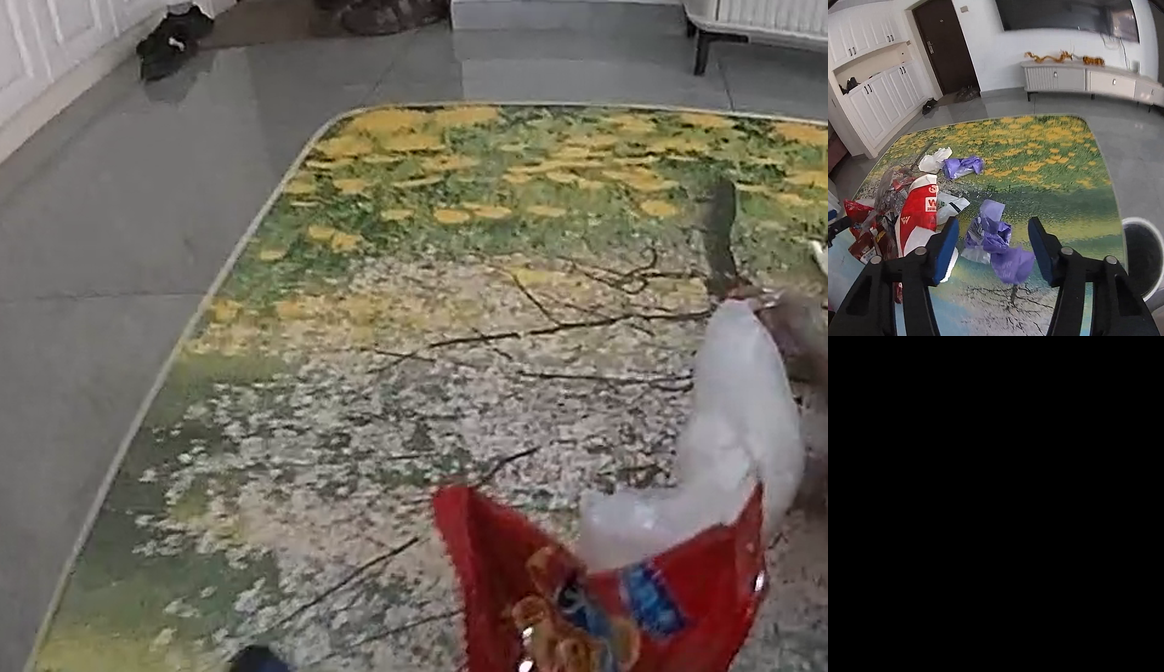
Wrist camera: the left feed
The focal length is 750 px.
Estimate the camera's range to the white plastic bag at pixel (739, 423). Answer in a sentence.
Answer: The white plastic bag at pixel (739, 423) sits 7.1 in from the camera.
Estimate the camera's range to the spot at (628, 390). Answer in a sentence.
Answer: The spot at (628, 390) sits 9.2 in from the camera.
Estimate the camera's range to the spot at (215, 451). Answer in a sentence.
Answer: The spot at (215, 451) sits 9.5 in from the camera.
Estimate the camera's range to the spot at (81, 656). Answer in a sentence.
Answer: The spot at (81, 656) sits 7.4 in from the camera.
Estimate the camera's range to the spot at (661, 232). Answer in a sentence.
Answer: The spot at (661, 232) sits 11.9 in from the camera.
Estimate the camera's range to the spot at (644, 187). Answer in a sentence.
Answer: The spot at (644, 187) sits 13.0 in from the camera.
